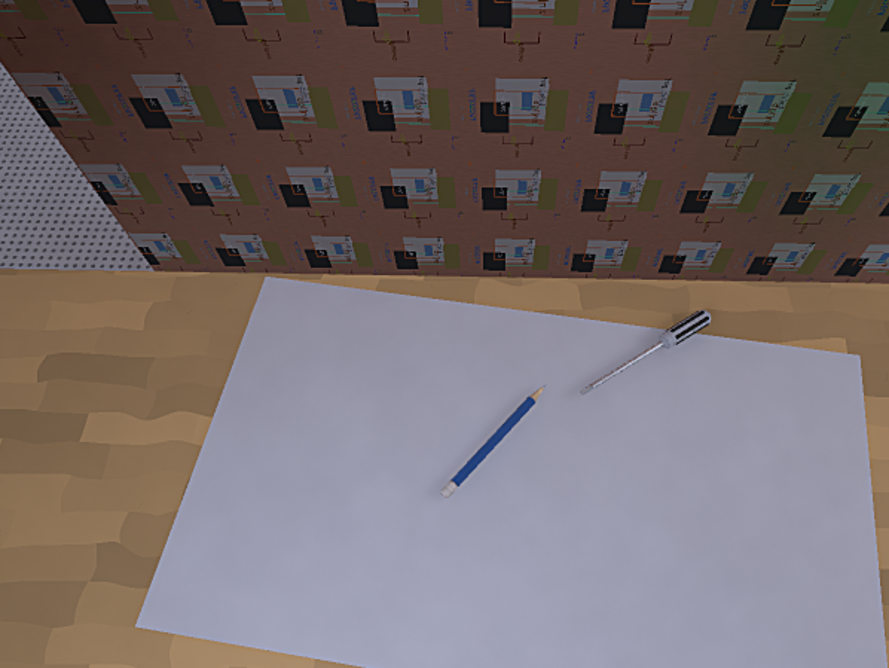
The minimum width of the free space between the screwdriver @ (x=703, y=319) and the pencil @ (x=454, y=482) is 1.1 inches.
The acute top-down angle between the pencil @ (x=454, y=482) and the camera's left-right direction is 47 degrees.
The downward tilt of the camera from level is 58 degrees.
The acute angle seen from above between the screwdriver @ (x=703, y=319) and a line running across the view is 32 degrees.
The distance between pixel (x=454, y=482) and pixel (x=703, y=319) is 9.9 inches.
